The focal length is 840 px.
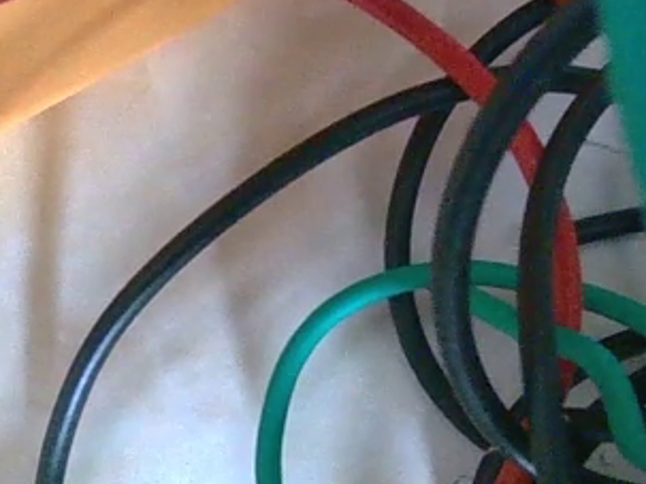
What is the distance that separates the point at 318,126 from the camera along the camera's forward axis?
4.55 inches

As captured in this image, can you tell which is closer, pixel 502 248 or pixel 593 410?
pixel 593 410

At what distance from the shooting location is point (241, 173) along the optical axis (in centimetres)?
11.3

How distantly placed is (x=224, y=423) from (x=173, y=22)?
0.183 feet

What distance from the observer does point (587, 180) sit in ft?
0.374

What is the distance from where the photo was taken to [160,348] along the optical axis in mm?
106

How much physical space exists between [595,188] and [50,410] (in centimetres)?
7.6

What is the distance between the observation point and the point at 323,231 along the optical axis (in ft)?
0.364

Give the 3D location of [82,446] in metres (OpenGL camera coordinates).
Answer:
(-0.030, -0.025, -0.101)

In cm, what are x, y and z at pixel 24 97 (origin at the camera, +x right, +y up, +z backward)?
(-4.0, 1.9, -10.8)

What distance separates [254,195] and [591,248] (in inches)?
1.73

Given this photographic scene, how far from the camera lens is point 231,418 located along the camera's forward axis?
0.338 feet

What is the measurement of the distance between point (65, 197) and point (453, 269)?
6.0 centimetres

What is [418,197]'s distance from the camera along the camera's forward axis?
0.113 meters

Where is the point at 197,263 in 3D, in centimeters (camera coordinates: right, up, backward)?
(-1.7, -0.3, -10.9)

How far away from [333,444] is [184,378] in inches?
0.79

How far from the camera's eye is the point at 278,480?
0.098m

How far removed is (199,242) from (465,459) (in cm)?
4.2

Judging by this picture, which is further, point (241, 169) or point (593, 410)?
point (241, 169)

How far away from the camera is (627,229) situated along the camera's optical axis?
4.34 inches
